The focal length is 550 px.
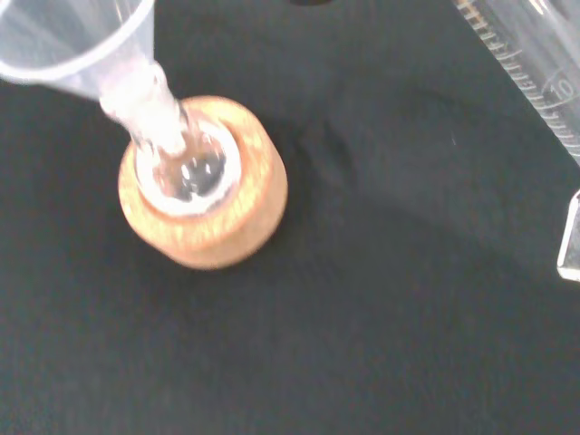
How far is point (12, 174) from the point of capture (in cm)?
36.2

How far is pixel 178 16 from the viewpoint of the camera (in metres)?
0.38

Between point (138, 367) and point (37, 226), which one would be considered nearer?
point (138, 367)

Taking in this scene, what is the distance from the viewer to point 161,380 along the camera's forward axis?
0.30 meters

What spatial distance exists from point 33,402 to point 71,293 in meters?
0.06

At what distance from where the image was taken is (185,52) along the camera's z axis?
0.37 m

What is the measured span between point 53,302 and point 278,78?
0.19 meters

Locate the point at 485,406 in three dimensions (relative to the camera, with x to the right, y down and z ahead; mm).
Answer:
(95, 93, 276)

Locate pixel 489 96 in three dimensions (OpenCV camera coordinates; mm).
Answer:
(116, -72, 327)

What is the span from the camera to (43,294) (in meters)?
0.33

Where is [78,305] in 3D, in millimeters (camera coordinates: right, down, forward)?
(-124, 51, 324)

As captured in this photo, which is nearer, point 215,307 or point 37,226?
point 215,307

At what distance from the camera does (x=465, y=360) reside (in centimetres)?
28.4

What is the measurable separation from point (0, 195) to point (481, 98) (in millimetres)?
304

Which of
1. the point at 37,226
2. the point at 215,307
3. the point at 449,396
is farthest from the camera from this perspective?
the point at 37,226

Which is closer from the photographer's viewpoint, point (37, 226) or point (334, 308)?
point (334, 308)

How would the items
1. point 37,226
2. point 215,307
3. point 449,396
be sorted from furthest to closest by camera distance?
point 37,226 → point 215,307 → point 449,396

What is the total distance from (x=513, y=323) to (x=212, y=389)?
6.33 inches

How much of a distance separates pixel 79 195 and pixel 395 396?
0.731ft

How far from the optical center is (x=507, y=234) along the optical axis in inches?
11.88

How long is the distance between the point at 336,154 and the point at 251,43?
0.10m

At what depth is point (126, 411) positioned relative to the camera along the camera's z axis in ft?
0.98

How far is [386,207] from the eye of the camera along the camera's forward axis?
0.32 m
